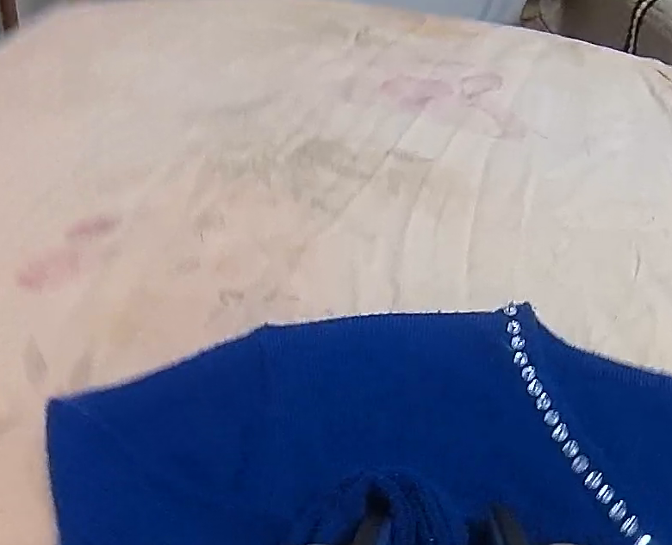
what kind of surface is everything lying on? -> a stained, pale peach cloth
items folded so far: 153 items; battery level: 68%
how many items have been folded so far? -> 153 items have been folded so far.
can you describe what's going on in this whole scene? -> a blue knit garment with a line of shiny, clear beads is laid out on a pale peach cloth. the cloth has some pinkish and greyish-brown stains and a few creases. dark gripper tips are at the bottom edge, where the fabric is bunched up.
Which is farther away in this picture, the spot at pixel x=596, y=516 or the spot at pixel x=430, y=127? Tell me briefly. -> Probably the spot at pixel x=430, y=127.
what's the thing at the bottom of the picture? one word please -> garment
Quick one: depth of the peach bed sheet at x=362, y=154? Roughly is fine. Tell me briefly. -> Its depth is about 13 inches.
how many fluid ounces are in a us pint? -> 16 fluid ounces
